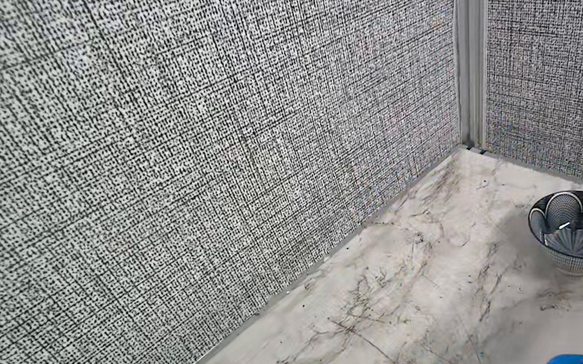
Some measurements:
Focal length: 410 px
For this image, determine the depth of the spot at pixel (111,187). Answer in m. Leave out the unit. 0.437
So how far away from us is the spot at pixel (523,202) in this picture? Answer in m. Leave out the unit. 0.520
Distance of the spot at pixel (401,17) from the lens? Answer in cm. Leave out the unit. 58.2
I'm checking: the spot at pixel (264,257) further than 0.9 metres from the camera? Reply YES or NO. NO
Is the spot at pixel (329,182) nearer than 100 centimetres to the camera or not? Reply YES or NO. YES
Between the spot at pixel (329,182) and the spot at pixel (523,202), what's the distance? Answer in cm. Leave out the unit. 27.7
